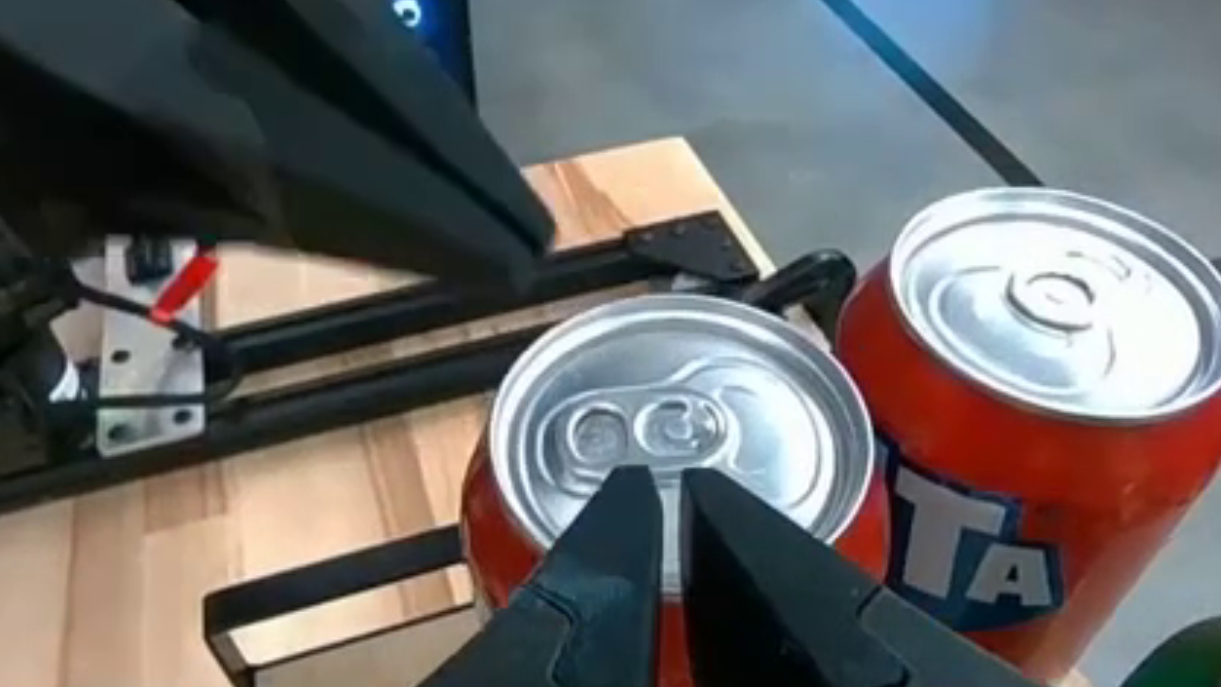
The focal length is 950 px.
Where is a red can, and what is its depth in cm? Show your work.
Location: (1041, 343)
Opposite edges: (863, 286), (1178, 518)
Size in the image = sqrt((1178 - 863)^2 + (518 - 286)^2) = 391 px
True size ≈ 6.0 cm
Distance from the camera = focal length * true size / size in the image = 950 * 6.0 / 391 = 14.6 cm
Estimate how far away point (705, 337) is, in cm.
14.6
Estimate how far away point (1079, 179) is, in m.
1.965
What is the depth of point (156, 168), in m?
0.130
